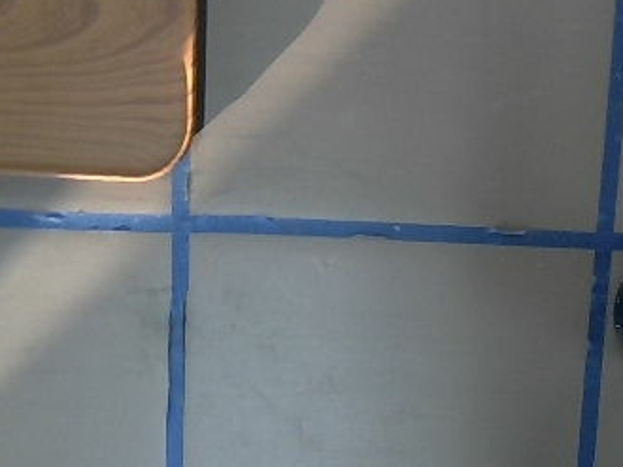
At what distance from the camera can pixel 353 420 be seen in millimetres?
501

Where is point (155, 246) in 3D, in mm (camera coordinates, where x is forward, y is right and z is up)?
(506, -88, -8)

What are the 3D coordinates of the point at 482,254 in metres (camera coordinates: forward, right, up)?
(0.491, 0.097, -0.012)

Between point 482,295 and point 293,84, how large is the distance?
0.522ft

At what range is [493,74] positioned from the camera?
1.593ft

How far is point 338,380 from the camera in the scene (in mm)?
501

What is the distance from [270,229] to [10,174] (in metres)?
0.147

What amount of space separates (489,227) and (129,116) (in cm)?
21.0

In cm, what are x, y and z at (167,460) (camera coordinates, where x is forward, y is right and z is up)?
(51.2, -8.5, -13.3)

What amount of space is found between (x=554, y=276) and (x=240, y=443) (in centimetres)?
20.5

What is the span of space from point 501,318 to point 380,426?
94 millimetres

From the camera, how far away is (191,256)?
0.505 m

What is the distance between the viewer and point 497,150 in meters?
0.487

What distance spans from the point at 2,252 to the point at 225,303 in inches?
5.12

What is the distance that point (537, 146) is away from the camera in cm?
48.5

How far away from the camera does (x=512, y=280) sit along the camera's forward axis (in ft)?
1.607

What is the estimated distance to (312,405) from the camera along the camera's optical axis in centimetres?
50.3

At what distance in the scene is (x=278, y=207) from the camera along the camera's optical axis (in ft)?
1.638
